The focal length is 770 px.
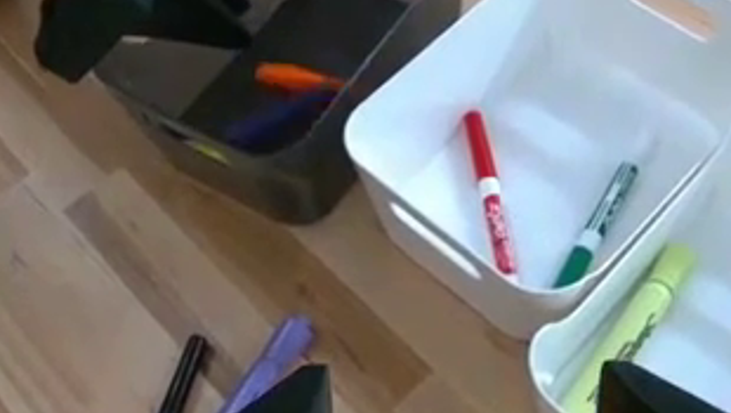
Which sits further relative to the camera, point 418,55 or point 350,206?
point 350,206

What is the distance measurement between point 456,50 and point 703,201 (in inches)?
6.06

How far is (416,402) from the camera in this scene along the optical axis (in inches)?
14.88

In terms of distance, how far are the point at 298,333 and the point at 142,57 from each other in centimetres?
18.4

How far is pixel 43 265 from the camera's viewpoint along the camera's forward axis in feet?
1.48

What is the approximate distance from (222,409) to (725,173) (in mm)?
284

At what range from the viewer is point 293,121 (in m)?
0.47

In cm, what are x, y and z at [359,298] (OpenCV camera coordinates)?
(-0.3, 5.0, 41.2)

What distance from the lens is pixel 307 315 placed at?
0.41 meters

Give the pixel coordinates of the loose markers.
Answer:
(269, 362)

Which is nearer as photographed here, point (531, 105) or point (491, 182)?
point (491, 182)

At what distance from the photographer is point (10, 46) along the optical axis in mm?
548

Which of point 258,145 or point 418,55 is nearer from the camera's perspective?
point 418,55

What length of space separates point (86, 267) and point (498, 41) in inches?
10.57

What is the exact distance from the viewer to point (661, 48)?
0.43 metres

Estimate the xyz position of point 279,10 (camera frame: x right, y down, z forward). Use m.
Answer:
(-0.057, -0.131, 0.529)

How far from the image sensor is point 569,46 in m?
0.46

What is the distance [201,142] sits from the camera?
0.40 m
